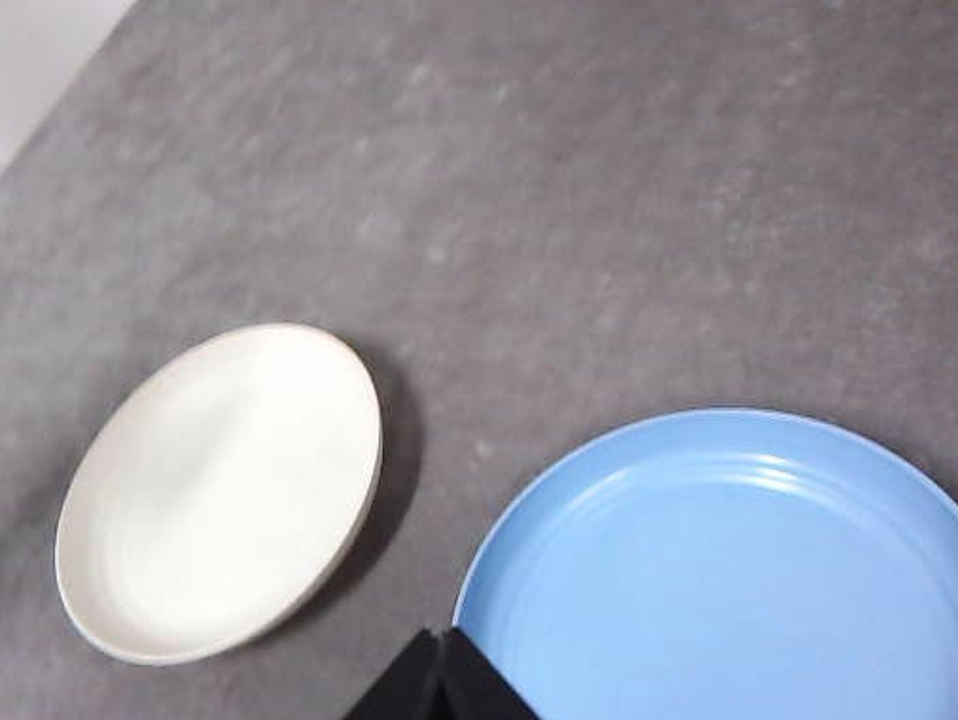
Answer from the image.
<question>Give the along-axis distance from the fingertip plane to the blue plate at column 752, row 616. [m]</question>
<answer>0.180</answer>
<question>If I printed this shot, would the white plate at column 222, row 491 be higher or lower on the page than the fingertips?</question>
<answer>higher</answer>
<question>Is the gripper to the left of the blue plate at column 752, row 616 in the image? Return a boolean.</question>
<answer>true</answer>
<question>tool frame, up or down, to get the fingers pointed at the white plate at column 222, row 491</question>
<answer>down</answer>
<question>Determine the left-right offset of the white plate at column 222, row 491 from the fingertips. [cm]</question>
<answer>left 11.8</answer>
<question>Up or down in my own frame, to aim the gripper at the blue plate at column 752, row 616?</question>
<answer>down</answer>
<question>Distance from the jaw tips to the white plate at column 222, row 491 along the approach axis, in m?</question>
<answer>0.324</answer>
